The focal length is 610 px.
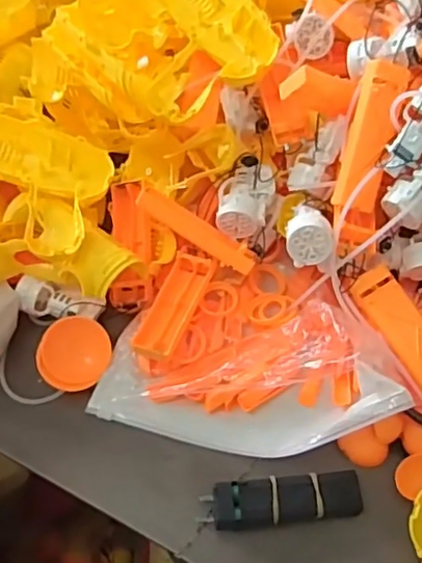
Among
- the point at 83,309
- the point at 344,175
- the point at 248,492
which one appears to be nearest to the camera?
the point at 248,492

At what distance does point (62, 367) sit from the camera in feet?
1.645

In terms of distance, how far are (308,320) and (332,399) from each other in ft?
0.240

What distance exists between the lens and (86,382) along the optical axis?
0.505 metres

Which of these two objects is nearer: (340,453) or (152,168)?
(340,453)

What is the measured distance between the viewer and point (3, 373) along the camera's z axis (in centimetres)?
52.3

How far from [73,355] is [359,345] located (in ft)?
0.761

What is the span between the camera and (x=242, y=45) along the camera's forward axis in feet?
1.797

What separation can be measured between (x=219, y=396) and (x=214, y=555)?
0.122 m

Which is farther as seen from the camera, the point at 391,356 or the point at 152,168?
the point at 152,168

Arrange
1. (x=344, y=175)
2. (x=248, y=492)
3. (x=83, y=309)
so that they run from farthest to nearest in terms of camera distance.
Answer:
1. (x=83, y=309)
2. (x=344, y=175)
3. (x=248, y=492)

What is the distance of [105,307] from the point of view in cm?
55.4

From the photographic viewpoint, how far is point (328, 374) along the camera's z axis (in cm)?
49.4

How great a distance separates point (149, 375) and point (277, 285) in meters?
0.143

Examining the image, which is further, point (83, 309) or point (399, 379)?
point (83, 309)

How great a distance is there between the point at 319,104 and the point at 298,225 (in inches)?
4.81

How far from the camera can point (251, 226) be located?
52.2cm

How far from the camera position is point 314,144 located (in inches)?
20.66

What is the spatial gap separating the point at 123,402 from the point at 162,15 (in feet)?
1.065

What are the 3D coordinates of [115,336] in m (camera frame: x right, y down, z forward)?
(-0.081, 0.048, 0.528)

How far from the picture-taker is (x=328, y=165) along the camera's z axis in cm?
51.2

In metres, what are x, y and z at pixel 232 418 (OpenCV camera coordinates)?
(0.018, 0.111, 0.486)

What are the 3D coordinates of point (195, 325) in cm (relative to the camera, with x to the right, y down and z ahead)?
(-1.2, 3.9, 52.2)
